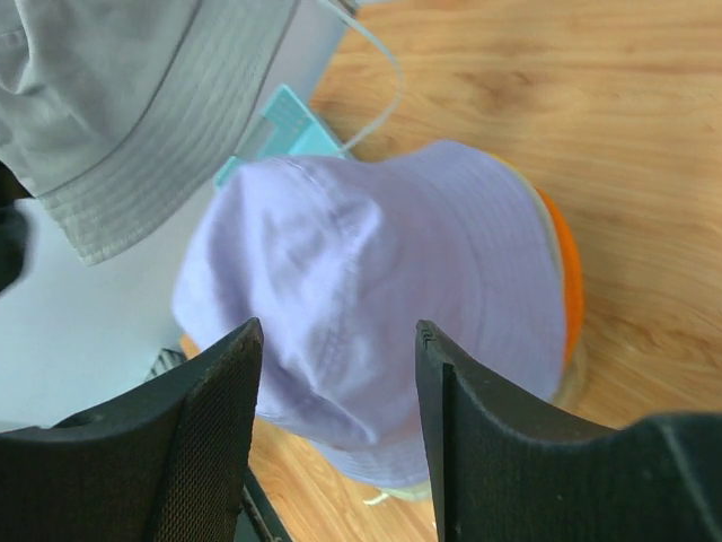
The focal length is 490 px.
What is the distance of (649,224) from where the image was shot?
0.386 meters

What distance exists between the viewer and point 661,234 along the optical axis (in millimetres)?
376

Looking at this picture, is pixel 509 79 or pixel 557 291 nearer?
pixel 557 291

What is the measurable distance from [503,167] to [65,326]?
31.90 inches

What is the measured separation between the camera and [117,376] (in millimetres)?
903

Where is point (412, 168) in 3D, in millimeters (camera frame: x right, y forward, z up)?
(32, 298, 63)

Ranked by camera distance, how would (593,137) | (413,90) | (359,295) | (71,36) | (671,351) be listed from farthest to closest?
(413,90) → (593,137) → (671,351) → (71,36) → (359,295)

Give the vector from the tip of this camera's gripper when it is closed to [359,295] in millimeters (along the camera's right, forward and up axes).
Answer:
(6, 68, 8)

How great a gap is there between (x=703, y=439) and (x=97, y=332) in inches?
37.94

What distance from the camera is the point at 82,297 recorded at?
822 mm

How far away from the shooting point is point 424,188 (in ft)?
0.890

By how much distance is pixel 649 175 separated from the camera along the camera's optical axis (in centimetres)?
39.9

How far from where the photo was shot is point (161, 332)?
3.018ft

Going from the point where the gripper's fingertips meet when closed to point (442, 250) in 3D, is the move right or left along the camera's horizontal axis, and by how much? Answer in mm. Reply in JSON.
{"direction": "right", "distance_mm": 48}

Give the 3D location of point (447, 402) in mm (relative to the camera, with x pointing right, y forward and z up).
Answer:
(17, 93, -25)

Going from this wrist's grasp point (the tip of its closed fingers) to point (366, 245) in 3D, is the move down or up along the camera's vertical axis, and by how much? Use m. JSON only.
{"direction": "up", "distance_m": 0.030}

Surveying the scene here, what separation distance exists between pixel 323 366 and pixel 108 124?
180mm

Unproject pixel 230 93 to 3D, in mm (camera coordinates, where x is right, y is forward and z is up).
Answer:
(-71, 264, 98)

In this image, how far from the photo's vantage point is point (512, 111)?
52.9 cm

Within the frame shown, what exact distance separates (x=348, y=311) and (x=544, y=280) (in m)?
0.118

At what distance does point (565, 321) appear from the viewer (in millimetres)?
271

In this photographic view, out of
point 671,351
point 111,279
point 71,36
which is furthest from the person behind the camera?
point 111,279

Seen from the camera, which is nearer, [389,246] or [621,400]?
[389,246]

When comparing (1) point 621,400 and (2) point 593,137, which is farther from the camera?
(2) point 593,137

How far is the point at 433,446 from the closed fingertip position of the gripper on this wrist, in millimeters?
52

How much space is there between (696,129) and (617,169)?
6.3 cm

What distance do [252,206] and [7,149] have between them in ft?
0.489
